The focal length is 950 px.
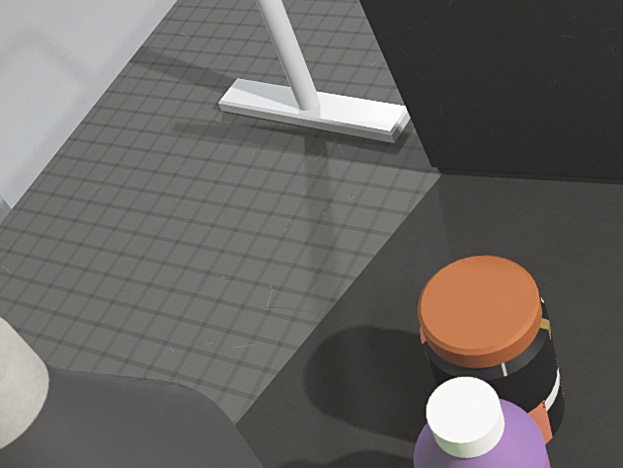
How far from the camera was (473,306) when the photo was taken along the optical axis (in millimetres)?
445

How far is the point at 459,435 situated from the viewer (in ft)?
1.234

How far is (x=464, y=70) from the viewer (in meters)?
0.542

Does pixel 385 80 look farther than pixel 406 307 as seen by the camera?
Yes

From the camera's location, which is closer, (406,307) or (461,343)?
(461,343)

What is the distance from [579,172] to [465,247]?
0.087 m

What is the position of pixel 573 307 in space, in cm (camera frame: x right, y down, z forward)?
(15.3, 4.3, 55.2)

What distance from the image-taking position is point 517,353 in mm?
435

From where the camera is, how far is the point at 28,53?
275.7 centimetres

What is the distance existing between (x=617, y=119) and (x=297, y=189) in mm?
237

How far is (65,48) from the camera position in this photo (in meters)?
2.716

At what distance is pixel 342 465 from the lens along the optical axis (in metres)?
0.530

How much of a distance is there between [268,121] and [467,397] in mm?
401

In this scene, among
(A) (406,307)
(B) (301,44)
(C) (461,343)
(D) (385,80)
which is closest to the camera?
(C) (461,343)

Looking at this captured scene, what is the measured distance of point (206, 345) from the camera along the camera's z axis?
2.020 feet

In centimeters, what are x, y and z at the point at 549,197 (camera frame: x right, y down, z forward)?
(15.4, -2.3, 61.0)

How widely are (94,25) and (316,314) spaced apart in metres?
2.334
